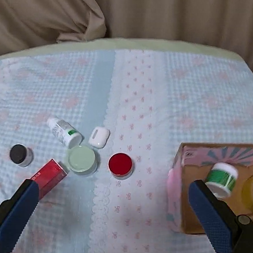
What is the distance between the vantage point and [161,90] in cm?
49.8

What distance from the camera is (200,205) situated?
89 millimetres

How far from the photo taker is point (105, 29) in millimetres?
673

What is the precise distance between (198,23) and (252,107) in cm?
44.0

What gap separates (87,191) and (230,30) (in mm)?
862

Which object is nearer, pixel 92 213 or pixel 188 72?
pixel 92 213

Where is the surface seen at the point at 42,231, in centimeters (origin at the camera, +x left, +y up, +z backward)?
(18.1, -23.1, -30.6)

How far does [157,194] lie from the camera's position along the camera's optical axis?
1.152 feet

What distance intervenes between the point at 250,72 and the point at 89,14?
673 mm

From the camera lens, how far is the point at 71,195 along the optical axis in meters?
0.354

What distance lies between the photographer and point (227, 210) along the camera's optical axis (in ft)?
0.234

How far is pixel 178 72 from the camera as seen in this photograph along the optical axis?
536mm

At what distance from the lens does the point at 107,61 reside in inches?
22.85

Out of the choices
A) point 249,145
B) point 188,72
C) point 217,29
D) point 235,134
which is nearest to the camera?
point 249,145

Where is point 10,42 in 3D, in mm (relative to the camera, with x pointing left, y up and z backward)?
(586, 444, -692)

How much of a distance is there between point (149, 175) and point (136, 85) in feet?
0.871

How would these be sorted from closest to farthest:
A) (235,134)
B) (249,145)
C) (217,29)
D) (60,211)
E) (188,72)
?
(249,145)
(60,211)
(235,134)
(188,72)
(217,29)

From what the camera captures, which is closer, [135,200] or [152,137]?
[135,200]

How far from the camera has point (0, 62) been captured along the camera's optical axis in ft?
2.176

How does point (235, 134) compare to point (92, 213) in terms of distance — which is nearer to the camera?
point (92, 213)

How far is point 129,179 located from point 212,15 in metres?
0.735

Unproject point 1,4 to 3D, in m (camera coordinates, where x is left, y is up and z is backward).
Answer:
(0.580, 0.597, -0.528)

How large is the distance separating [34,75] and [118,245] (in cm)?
61.5
